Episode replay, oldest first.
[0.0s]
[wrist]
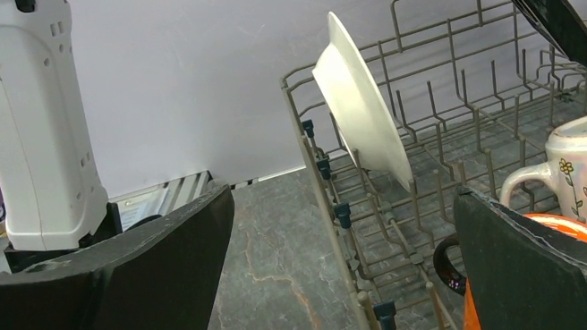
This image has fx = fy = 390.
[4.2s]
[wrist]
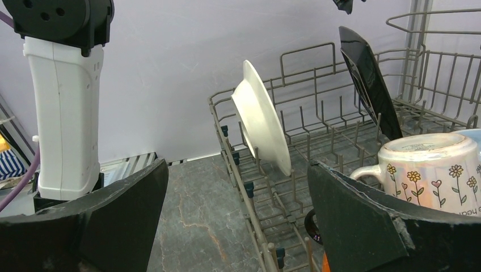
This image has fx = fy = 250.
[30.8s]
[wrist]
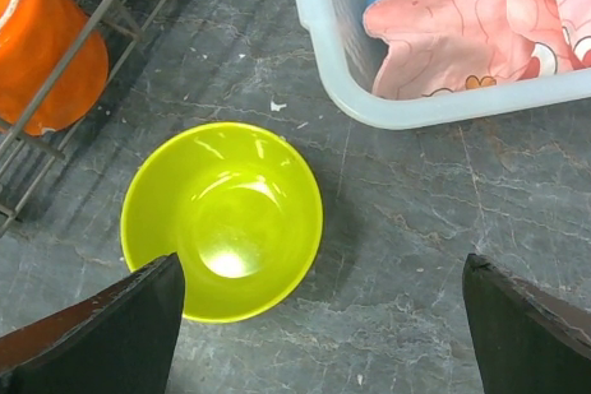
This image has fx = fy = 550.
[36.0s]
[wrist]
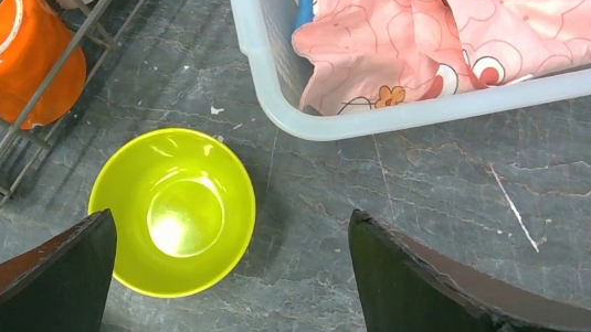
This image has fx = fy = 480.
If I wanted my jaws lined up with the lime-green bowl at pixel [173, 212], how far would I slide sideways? Left 1.8 inches.
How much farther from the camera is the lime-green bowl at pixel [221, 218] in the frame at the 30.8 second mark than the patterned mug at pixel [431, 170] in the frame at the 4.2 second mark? 4.7 inches.
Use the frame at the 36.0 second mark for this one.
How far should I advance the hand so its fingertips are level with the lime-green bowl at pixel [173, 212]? 4.7 inches.
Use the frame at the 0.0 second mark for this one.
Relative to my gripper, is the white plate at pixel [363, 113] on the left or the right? Right.
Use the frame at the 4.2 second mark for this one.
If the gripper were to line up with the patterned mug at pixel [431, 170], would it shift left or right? Right.
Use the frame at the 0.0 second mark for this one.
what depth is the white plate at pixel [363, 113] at 13.6 inches.
